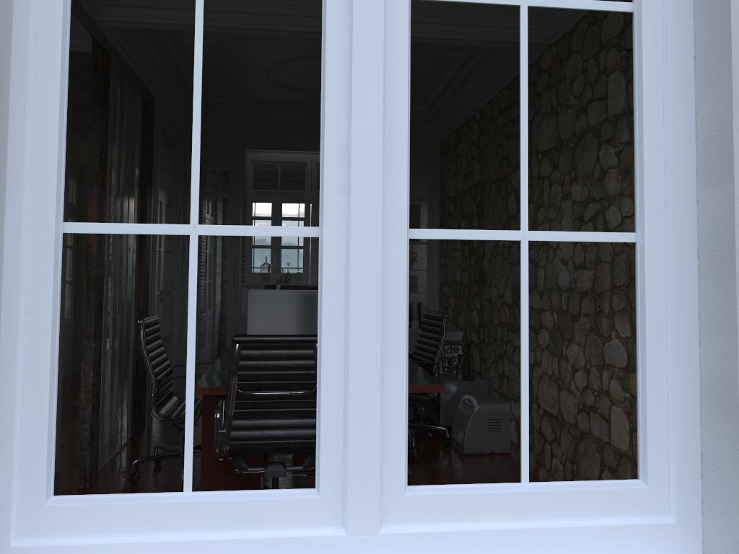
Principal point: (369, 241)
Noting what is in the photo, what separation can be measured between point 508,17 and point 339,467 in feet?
10.9

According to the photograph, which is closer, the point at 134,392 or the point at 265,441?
the point at 265,441

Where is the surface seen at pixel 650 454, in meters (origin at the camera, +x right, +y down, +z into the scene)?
(0.63, 0.48, 1.44)

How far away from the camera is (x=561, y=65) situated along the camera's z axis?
12.7 feet

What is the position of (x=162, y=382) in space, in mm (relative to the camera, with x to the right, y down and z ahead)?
(-1322, 904, 4084)

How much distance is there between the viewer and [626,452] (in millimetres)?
3083

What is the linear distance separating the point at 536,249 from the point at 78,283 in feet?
20.4

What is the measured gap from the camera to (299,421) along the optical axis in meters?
3.13

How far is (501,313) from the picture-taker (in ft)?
16.2

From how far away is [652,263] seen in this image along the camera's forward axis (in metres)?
1.46

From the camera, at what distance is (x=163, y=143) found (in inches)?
236

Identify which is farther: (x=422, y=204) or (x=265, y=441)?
(x=422, y=204)

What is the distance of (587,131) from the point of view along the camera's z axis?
3.54 meters

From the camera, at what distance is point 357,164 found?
4.53 ft

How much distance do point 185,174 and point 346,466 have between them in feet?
19.5

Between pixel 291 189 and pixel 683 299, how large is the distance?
6.15m

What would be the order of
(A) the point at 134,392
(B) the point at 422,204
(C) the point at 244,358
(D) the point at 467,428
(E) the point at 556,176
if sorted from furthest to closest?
(B) the point at 422,204, (A) the point at 134,392, (D) the point at 467,428, (E) the point at 556,176, (C) the point at 244,358

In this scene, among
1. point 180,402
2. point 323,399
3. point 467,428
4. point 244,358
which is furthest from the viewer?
point 467,428

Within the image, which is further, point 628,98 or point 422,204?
point 422,204

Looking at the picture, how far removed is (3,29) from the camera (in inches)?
50.1

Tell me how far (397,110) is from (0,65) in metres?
0.81

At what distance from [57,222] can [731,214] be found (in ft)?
4.64

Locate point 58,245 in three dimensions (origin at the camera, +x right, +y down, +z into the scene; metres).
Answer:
(-0.65, 0.01, 1.33)
